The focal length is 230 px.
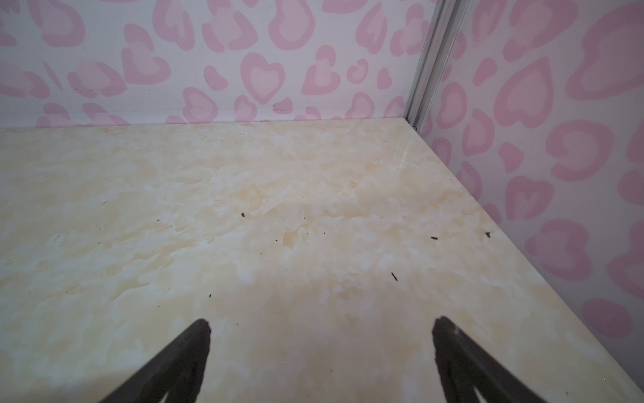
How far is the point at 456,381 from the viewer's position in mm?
80

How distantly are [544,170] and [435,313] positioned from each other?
0.722 ft

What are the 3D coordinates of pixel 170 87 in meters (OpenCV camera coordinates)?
(-0.247, -0.177, 0.372)

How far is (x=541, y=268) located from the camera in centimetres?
27.4

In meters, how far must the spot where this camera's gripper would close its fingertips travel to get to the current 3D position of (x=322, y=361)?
0.089

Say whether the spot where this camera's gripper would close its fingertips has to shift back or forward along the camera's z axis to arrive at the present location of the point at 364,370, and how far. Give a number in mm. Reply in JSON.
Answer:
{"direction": "forward", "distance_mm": 66}

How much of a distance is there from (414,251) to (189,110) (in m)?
0.419

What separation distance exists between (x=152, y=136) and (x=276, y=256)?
288mm

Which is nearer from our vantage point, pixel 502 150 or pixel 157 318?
pixel 157 318

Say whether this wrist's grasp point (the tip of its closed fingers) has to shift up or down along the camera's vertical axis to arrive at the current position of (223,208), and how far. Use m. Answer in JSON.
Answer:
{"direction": "up", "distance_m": 0.043}

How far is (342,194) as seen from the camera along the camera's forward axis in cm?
28.2

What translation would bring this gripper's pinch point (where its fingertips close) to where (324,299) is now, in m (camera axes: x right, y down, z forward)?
(0.005, 0.028, 0.098)

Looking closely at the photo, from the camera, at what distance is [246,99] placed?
15.95 inches

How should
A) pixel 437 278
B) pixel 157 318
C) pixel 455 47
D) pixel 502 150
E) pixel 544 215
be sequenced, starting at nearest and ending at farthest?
pixel 157 318 < pixel 437 278 < pixel 544 215 < pixel 502 150 < pixel 455 47

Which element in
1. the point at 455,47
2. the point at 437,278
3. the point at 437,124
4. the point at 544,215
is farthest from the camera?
the point at 437,124

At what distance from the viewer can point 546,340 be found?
180 millimetres

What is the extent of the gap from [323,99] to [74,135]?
394mm

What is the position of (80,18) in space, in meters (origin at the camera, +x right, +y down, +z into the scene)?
(-0.322, -0.230, 0.303)

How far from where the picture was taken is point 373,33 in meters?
0.371

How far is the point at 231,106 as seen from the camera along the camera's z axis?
0.409 metres

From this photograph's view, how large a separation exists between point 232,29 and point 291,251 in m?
0.326

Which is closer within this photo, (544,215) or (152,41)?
(544,215)

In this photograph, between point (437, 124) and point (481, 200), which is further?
point (437, 124)

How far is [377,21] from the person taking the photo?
0.362 meters

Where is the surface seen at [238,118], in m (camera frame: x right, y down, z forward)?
(-0.154, -0.146, 0.425)

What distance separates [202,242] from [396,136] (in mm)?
331

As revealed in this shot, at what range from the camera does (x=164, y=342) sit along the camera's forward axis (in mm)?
165
